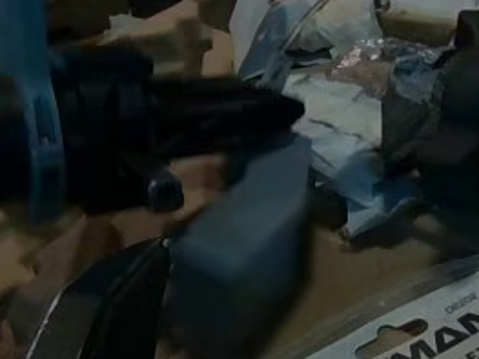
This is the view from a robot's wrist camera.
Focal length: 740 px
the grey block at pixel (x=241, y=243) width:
2.0 in.
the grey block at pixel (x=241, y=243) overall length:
4.0 in.
